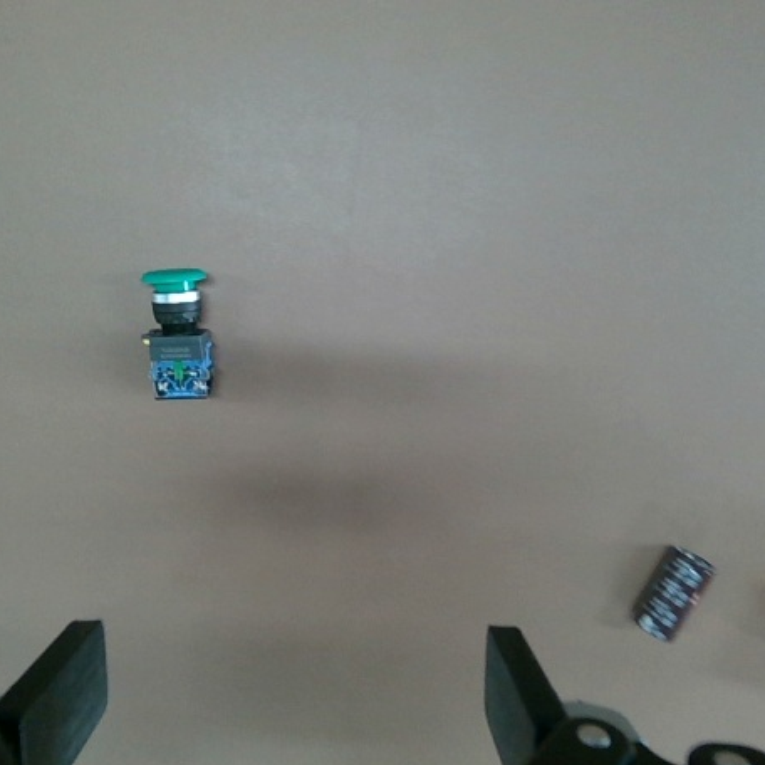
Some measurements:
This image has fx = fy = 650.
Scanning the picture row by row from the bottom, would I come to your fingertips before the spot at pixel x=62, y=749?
no
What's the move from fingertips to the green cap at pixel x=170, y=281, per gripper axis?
3.5 in left, 4.2 in up, 9.1 in forward
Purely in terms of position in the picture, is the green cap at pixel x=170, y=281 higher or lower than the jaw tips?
higher
